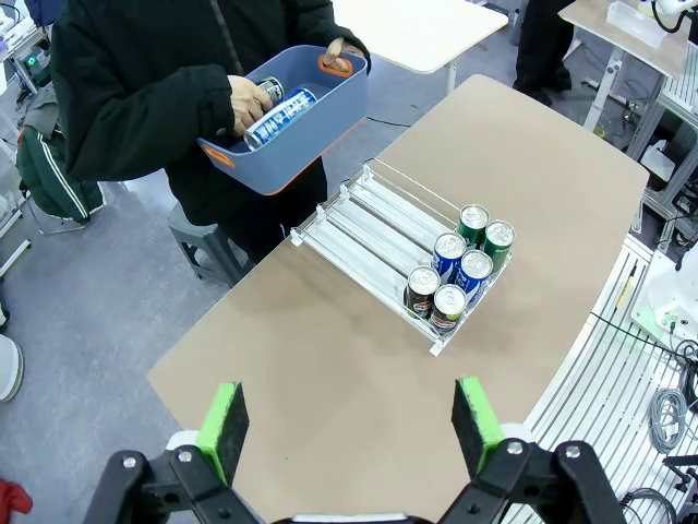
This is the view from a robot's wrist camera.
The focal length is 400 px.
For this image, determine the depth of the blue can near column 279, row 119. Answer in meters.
0.578 m

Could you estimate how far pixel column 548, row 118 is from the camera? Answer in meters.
0.938 m

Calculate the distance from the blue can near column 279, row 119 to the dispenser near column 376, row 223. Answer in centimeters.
32.2 cm

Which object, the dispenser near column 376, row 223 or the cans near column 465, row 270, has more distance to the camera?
The dispenser

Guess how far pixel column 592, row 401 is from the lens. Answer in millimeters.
716 mm

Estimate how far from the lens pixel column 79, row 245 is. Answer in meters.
2.001 m

